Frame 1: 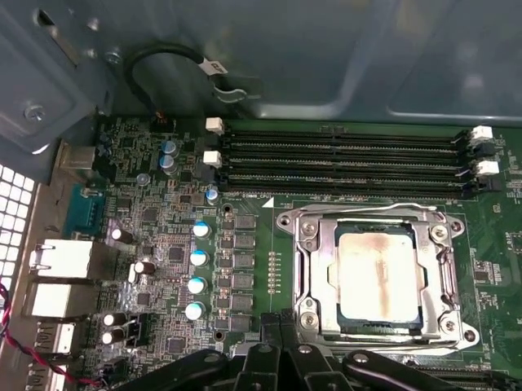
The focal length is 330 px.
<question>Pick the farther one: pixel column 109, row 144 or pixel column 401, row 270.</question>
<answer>pixel column 109, row 144</answer>
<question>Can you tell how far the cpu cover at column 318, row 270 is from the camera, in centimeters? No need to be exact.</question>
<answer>17</answer>
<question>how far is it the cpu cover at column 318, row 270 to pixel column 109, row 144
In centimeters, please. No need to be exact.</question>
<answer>14</answer>
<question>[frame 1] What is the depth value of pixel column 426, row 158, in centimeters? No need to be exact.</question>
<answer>18</answer>
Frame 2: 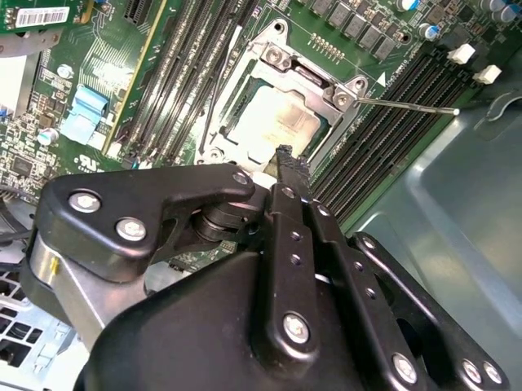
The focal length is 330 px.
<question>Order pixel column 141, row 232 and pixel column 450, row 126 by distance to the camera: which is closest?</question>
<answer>pixel column 141, row 232</answer>
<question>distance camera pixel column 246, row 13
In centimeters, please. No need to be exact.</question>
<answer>17</answer>
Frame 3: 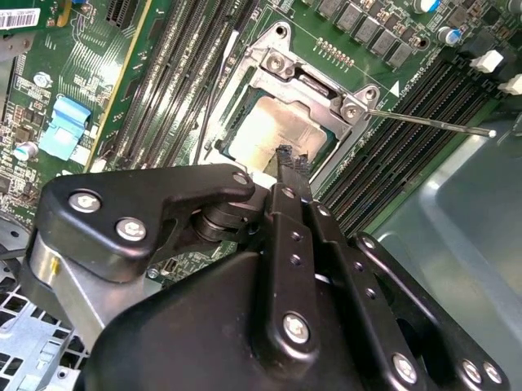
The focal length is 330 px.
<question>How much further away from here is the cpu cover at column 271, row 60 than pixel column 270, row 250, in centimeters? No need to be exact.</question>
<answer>7</answer>
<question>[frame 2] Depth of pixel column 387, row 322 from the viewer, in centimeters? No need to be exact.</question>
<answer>8</answer>
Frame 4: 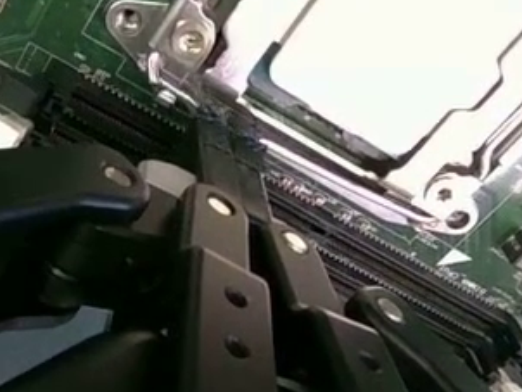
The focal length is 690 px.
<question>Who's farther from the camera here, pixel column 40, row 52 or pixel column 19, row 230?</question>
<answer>pixel column 40, row 52</answer>
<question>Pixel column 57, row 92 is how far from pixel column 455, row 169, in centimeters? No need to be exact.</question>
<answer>9</answer>
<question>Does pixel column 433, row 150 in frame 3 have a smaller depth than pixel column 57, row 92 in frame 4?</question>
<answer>No</answer>
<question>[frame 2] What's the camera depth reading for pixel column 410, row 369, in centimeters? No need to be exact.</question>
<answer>7</answer>
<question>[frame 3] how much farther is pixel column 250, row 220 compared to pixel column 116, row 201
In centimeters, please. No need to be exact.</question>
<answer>4</answer>
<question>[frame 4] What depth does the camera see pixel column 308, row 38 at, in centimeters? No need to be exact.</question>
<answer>14</answer>
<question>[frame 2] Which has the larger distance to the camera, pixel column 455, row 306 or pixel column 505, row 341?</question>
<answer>pixel column 455, row 306</answer>
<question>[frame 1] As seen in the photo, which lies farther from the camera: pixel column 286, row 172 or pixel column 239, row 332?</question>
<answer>pixel column 286, row 172</answer>
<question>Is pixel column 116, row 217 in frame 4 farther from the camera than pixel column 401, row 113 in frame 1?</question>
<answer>No</answer>
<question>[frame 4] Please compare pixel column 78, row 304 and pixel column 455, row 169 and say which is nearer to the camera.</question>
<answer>pixel column 78, row 304</answer>
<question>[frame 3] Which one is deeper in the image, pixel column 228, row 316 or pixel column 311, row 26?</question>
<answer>pixel column 311, row 26</answer>
